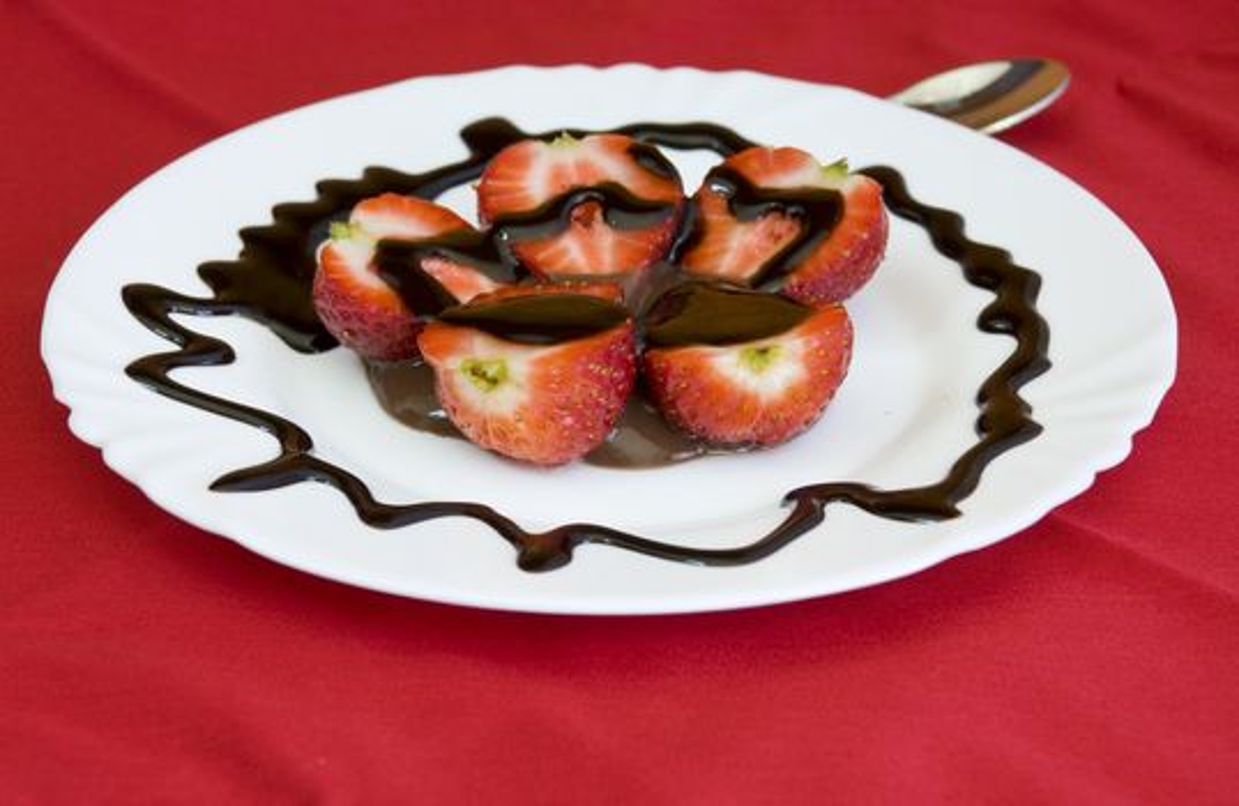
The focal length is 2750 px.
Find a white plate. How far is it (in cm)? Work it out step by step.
Location: (689, 498)
Endpoints: (44, 351), (1168, 360)
Span in pixels = √((1168 − 44)² + (360 − 351)²) = 1124 px
True span ≈ 19.1 cm
Distance = focal length × true span / span in pixels = 2750 × 19.1 / 1124 = 46.7 cm
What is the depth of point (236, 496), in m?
0.423
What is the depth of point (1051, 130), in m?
0.578
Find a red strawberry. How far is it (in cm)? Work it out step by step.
Location: (530, 388)
Endpoints: (436, 374), (627, 397)
Span in pixels = √((627 − 436)² + (397 − 374)²) = 192 px
True span ≈ 3.1 cm
Distance = focal length × true span / span in pixels = 2750 × 3.1 / 192 = 44.4 cm
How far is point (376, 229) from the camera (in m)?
0.484
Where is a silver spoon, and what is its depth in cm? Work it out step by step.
Location: (989, 93)
Endpoints: (892, 100), (1067, 84)
Span in pixels = √((1067 − 892)² + (100 − 84)²) = 176 px
True span ≈ 3.7 cm
Distance = focal length × true span / span in pixels = 2750 × 3.7 / 176 = 57.8 cm
